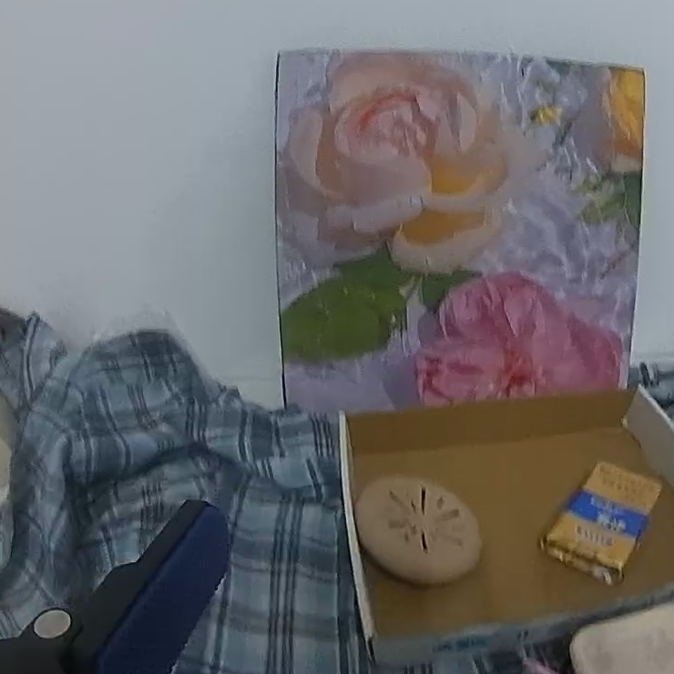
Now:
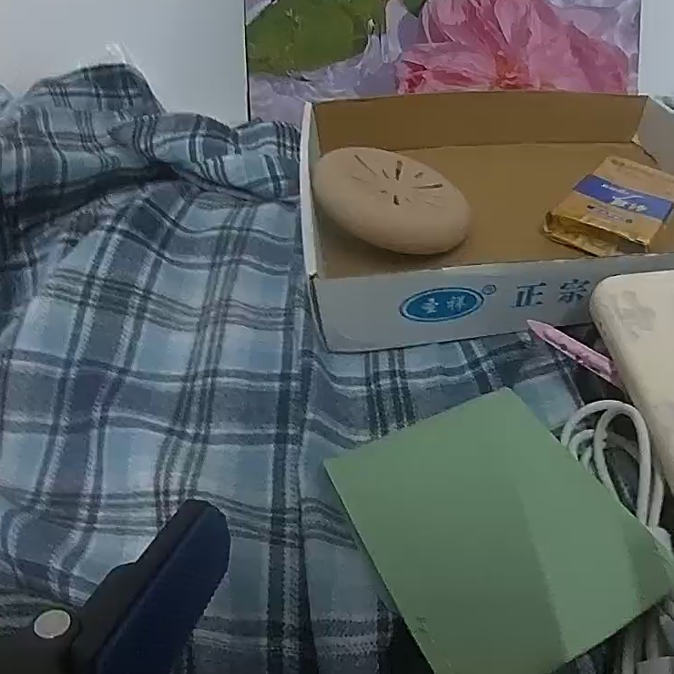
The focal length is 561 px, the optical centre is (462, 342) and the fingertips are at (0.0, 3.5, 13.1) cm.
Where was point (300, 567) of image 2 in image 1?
out of view
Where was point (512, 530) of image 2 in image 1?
out of view
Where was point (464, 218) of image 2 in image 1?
[477, 545]
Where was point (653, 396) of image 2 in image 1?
out of view
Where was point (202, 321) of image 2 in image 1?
[272, 627]
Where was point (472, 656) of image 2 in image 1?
out of view
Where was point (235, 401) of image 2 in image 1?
out of view
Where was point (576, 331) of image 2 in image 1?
[559, 660]
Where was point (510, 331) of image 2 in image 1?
[511, 651]
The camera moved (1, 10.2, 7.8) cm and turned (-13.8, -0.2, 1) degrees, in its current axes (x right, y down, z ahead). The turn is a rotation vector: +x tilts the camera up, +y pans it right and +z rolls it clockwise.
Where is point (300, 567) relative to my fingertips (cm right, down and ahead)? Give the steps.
Same point in image 1: out of view, so can't triangulate
Depth ≈ 14.9 cm
Right of the camera ≈ -4.7 cm
Down from the camera ≈ 6.5 cm
From the fingertips = (right, down, depth) − fingertips = (-4.7, 6.5, 14.9) − (0.0, 3.5, 13.1) = (-4.7, 3.0, 1.8) cm
Would closing now pinch that exact spot? no
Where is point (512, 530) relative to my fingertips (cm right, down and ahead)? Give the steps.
Same point in image 1: out of view, so can't triangulate
Depth ≈ 14.5 cm
Right of the camera ≈ 1.4 cm
Down from the camera ≈ 5.1 cm
From the fingertips = (right, down, depth) − fingertips = (1.4, 5.1, 14.5) − (0.0, 3.5, 13.1) = (1.4, 1.6, 1.4) cm
Would closing now pinch that exact spot? no
